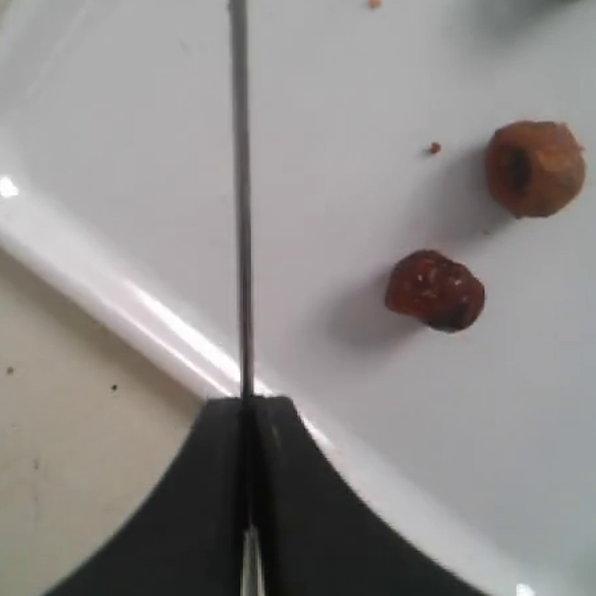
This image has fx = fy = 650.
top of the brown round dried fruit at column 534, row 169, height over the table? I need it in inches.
1.0 inches.

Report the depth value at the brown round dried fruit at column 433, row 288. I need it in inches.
7.0 inches.

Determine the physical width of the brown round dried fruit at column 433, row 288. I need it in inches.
1.0 inches.

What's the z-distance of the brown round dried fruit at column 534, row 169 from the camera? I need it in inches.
6.6 inches.

